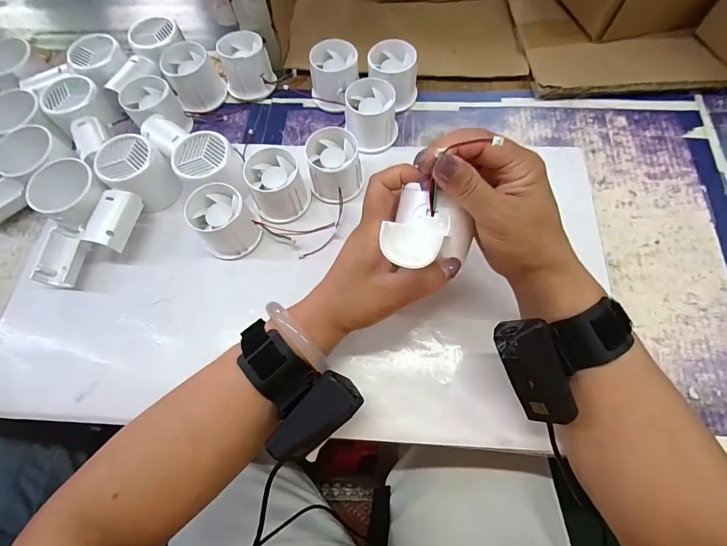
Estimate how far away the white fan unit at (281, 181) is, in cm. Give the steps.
Endpoints: (261, 149), (292, 221)
Physical size ~ 7.8 cm
Size in pixels = sqrt((292 - 261)**2 + (221 - 149)**2) = 78 px
Focal length ~ 360 px
Distance from the camera = focal length * physical size / size in pixels = 360 * 7.8 / 78 = 36.0 cm
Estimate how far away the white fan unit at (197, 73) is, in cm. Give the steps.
Endpoints: (174, 44), (213, 110)
Physical size ~ 8.8 cm
Size in pixels = sqrt((213 - 174)**2 + (110 - 44)**2) = 77 px
Distance from the camera = focal length * physical size / size in pixels = 360 * 8.8 / 77 = 41.1 cm
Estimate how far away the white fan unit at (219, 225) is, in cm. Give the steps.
Endpoints: (197, 188), (250, 253)
Physical size ~ 7.9 cm
Size in pixels = sqrt((250 - 197)**2 + (253 - 188)**2) = 84 px
Distance from the camera = focal length * physical size / size in pixels = 360 * 7.9 / 84 = 33.9 cm
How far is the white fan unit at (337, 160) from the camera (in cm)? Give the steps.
Endpoints: (333, 126), (333, 204)
Physical size ~ 7.7 cm
Size in pixels = 204 - 126 = 78 px
Distance from the camera = focal length * physical size / size in pixels = 360 * 7.7 / 78 = 35.5 cm
